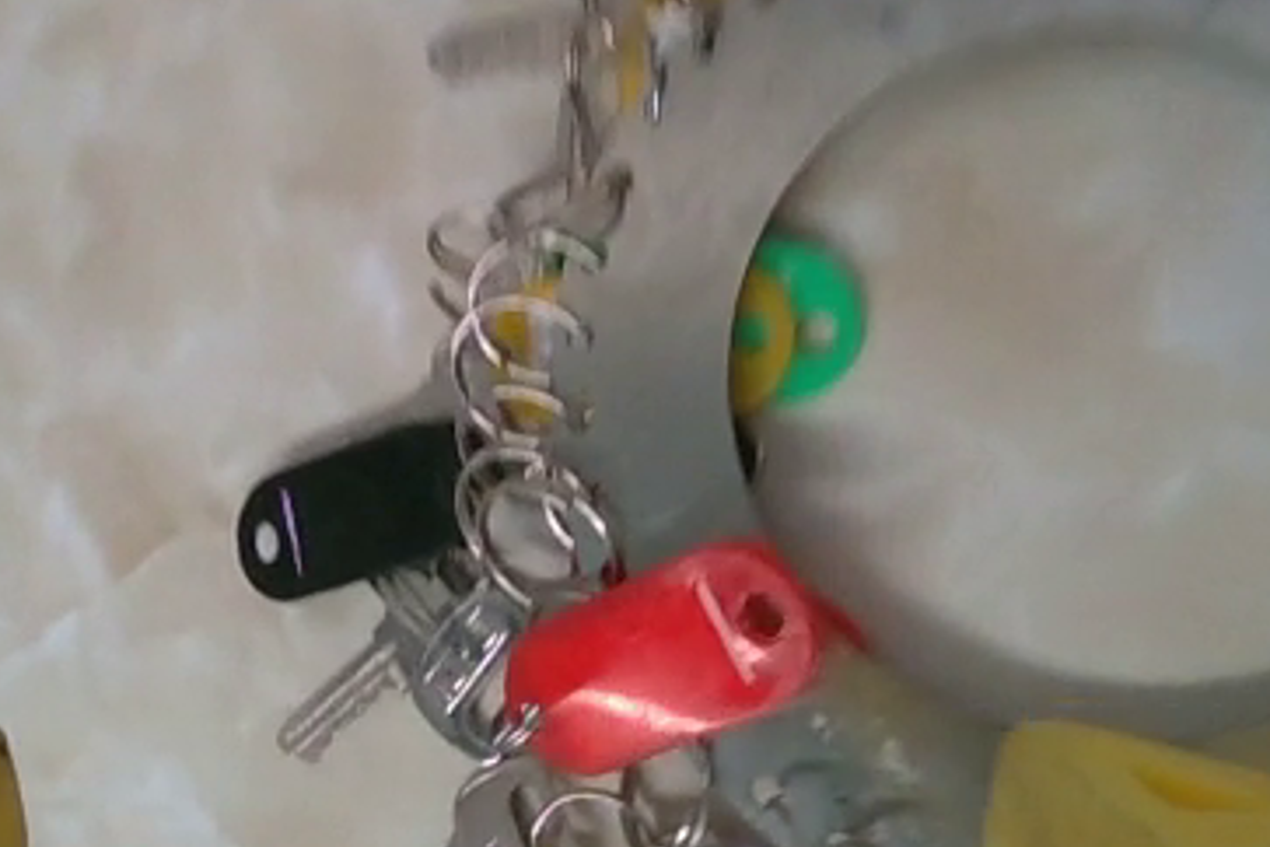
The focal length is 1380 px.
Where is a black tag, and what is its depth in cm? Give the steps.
Position in the image: (351, 519)
Endpoints: (333, 451), (372, 578)
Span in pixels = √((372 − 333)² + (578 − 451)²) = 133 px
Physical span ≈ 2.2 cm
Distance = focal length × physical span ÷ span in pixels = 1380 × 2.2 ÷ 133 = 22.8 cm
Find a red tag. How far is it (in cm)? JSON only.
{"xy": [655, 656], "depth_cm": 17.9}
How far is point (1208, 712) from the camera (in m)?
0.16
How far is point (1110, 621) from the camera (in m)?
0.17
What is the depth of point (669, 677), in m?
0.18
